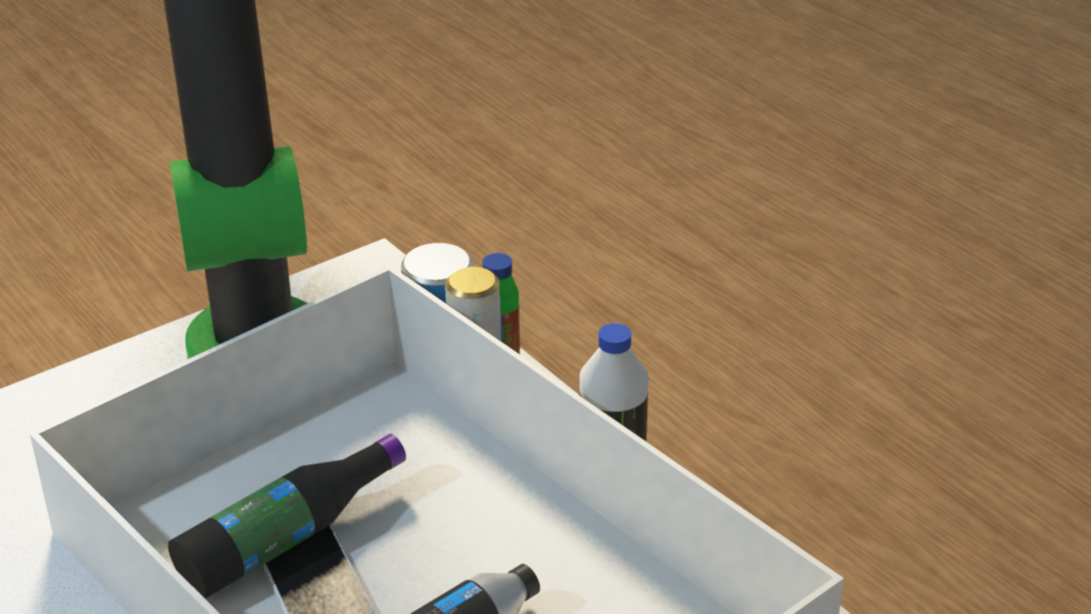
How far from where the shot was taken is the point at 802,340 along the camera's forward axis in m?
3.353

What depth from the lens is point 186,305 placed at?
3.465m

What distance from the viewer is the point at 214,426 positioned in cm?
169.2

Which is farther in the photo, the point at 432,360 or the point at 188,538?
the point at 432,360

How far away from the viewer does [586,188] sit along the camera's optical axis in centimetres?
381.5

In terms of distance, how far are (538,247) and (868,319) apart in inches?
27.43

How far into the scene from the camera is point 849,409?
318.1 centimetres

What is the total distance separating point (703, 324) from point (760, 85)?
100.1 cm

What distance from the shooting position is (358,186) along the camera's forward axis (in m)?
3.830

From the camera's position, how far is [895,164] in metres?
3.889

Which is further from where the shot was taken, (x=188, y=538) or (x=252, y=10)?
(x=252, y=10)

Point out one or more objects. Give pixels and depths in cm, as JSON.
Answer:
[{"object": "bottle", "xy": [277, 516], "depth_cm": 154.5}]

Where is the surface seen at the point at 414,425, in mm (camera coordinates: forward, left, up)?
(1742, 130, -118)

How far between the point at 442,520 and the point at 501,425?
128 millimetres

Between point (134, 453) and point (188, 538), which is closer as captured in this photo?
point (188, 538)

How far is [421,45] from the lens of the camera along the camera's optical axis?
4383mm

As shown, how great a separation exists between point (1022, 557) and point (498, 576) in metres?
1.605

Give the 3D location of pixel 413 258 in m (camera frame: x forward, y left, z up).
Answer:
(1.793, 0.136, 0.050)
